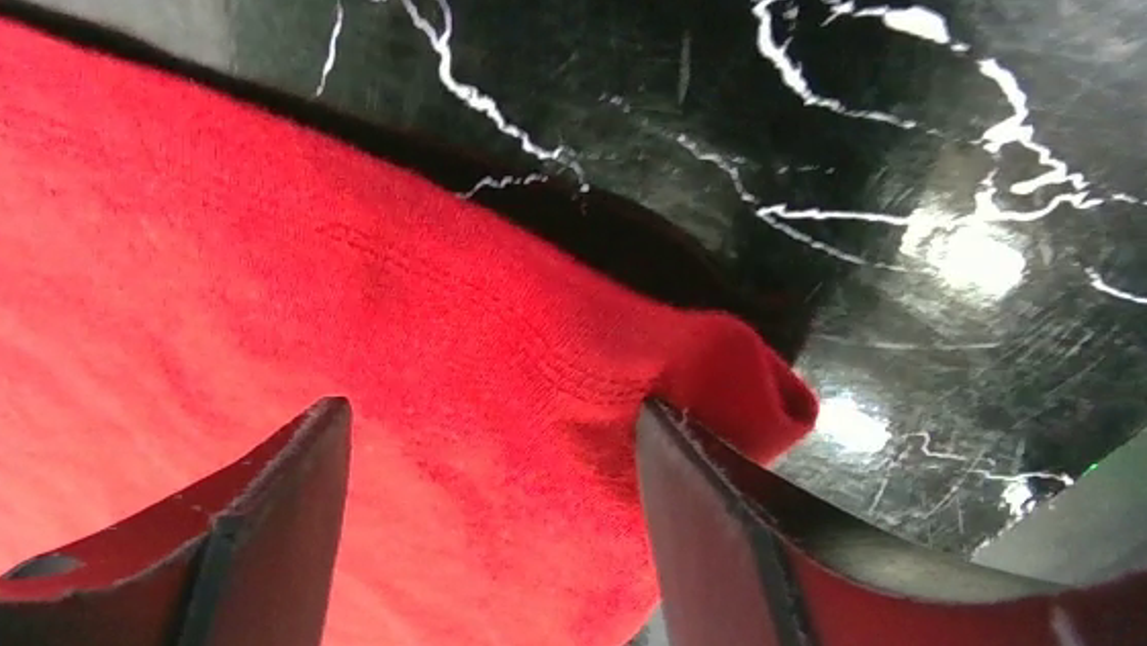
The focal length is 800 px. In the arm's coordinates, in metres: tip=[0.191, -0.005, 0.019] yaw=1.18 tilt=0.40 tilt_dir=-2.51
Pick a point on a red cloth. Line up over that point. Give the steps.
Red cloth: at (113, 270)
Spot straight below the gripper: (507, 388)
Offset right in the image ≈ -0.090 m
Offset up in the image ≈ 0.008 m
Image right, in the arm's axes = (cos(yaw), sin(yaw)) = (cos(1.18), sin(1.18)) = (0.381, 0.925)
Image up, in the arm's axes = (-sin(yaw), cos(yaw)) = (-0.925, 0.381)
Move = offset right × image right + offset up × image up = -0.090 × (0.381, 0.925) + 0.008 × (-0.925, 0.381) = (-0.042, -0.080) m
Target = tip + move = (0.191, -0.005) + (-0.042, -0.080) = (0.149, -0.085) m
Length of the move = √((-0.042)² + (-0.080)²) = 0.090 m
Lined up already (within 0.02 m)? 0.090 ≥ 0.02, so no
